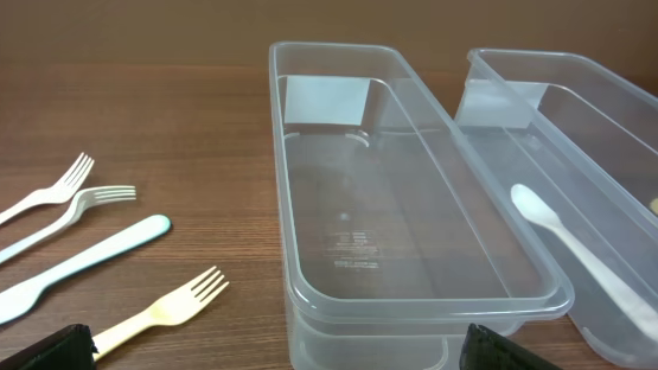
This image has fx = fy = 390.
fingers to the container at (x=416, y=260) forward along the gripper's axis: 191 mm
L/R of the container at (x=416, y=260) w.r.t. gripper: right
left or right from the jaws to the white fork at (x=56, y=195): left
